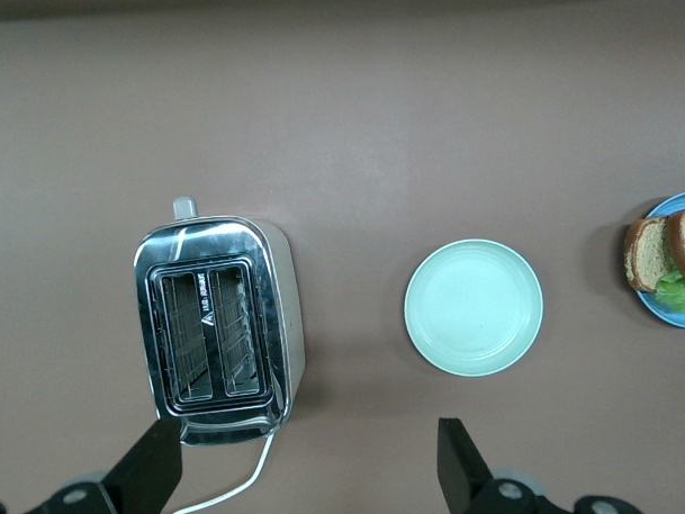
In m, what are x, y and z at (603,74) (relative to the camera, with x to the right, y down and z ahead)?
(0.376, -0.262, 0.628)

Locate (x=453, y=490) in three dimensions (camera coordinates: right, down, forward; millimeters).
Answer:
(33, 69, 128)

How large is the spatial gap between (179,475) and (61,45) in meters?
0.714

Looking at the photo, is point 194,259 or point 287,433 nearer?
point 194,259

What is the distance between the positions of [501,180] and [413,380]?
0.323 m

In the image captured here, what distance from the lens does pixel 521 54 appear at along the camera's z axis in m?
0.628

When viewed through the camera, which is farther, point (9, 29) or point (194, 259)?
point (9, 29)

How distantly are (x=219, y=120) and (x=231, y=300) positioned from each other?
0.274 meters

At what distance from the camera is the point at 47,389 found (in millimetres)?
659

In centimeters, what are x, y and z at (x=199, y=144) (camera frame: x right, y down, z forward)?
(-21.0, -16.5, 63.9)

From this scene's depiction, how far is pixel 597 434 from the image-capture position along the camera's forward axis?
0.654m

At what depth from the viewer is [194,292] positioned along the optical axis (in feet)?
1.573

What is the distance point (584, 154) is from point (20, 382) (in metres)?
0.915

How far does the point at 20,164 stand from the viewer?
25.31 inches

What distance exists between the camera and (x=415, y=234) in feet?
2.109

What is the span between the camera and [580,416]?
653mm

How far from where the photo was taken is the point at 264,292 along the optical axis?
46.4 cm

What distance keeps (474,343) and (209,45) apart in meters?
0.583

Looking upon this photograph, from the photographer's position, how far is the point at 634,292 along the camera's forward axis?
0.644 metres

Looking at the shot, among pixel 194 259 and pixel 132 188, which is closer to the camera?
pixel 194 259

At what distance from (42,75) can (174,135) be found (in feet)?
0.705
